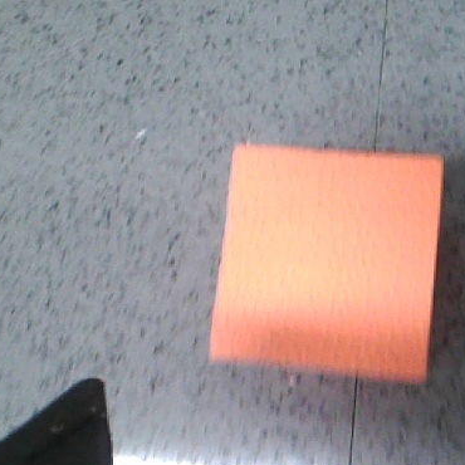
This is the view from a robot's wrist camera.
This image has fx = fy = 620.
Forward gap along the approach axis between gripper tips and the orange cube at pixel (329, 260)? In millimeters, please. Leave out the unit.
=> 62
